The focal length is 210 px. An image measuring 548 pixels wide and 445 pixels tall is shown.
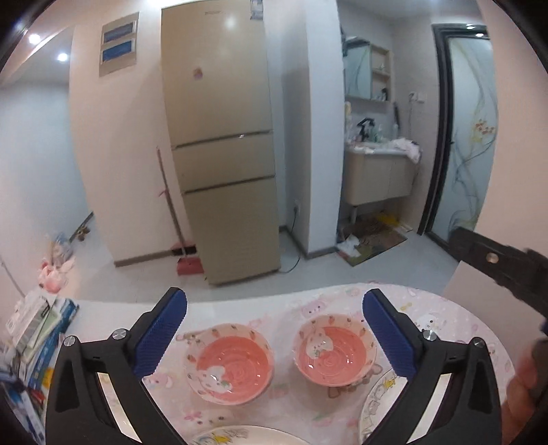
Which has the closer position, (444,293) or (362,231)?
(444,293)

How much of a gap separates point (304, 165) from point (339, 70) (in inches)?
26.79

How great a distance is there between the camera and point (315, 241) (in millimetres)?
1555

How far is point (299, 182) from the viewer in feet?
4.79

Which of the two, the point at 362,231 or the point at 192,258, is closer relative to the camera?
the point at 192,258

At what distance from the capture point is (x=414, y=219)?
1806 mm

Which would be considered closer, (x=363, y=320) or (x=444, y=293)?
(x=363, y=320)

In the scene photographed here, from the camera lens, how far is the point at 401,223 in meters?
1.97

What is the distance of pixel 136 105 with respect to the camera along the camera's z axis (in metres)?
1.05

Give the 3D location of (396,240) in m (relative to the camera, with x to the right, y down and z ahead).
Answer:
(1.167, 0.109, 1.741)

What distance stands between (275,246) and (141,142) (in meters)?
1.20

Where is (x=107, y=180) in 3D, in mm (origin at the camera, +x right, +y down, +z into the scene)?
(-1273, -369, 1216)

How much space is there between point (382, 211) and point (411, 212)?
414mm

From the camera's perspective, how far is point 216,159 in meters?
0.98

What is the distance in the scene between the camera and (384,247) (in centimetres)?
166.1

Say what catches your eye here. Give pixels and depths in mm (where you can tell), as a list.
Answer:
- glass door [469,136]
- washbasin cabinet [380,174]: 1405 mm
- beige fridge [219,144]: 951 mm
- pink cartoon tablecloth [445,308]: 319 mm

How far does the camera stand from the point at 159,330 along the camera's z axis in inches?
2.90

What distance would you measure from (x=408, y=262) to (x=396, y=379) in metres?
1.55
